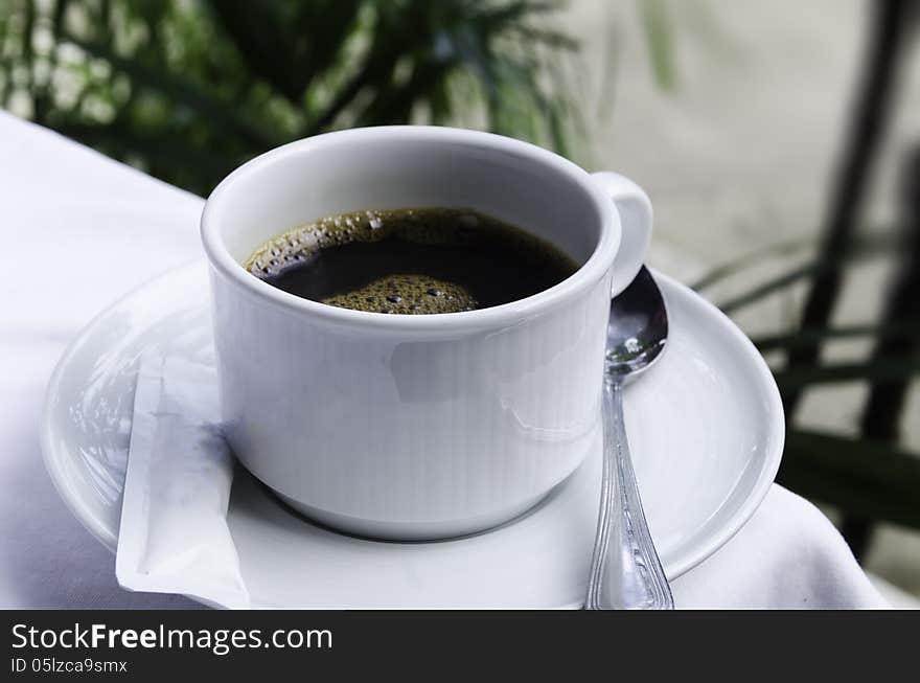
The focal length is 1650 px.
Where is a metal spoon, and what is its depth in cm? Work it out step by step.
Position in the image: (619, 490)
Endpoints: (622, 609), (644, 267)
Apparent span = √((644 − 622)² + (609 − 267)²) = 343 px
Real span ≈ 6.9 cm
Depth = focal length × real span / apparent span = 1650 × 6.9 / 343 = 33.2 cm
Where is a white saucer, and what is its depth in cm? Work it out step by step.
Position in the image: (502, 566)
Endpoints: (42, 446), (768, 477)
Apparent span = √((768 − 42)² + (477 − 446)²) = 727 px
Real span ≈ 15.1 cm
Depth = focal length × real span / apparent span = 1650 × 15.1 / 727 = 34.3 cm
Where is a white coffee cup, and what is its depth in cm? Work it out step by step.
Position in the image: (415, 371)
Endpoints: (236, 453), (638, 189)
Apparent span = √((638 − 236)² + (453 − 189)²) = 481 px
Real span ≈ 9.4 cm
Depth = focal length × real span / apparent span = 1650 × 9.4 / 481 = 32.2 cm
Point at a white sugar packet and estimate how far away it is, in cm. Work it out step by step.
Position in the image: (178, 488)
Endpoints: (169, 359), (184, 593)
Apparent span = √((184 − 169)² + (593 − 359)²) = 234 px
Real span ≈ 4.6 cm
Depth = focal length × real span / apparent span = 1650 × 4.6 / 234 = 32.4 cm
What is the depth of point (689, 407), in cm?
37.1
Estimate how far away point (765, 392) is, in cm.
36.8
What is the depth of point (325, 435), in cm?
31.9
